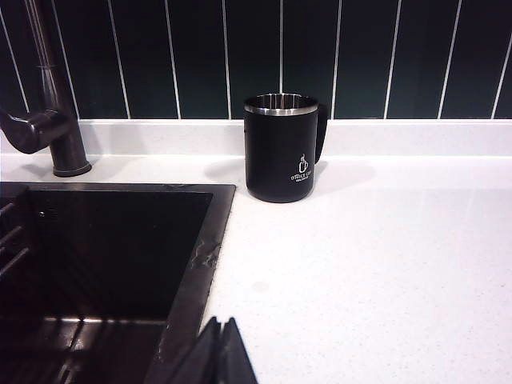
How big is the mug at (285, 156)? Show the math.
Actual span ≈ 13.1 cm
Edges: (285, 94), (285, 202)
Span in pixels = 202 - 94 = 108 px
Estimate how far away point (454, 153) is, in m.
0.546
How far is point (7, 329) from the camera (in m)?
0.516
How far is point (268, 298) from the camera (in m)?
0.283
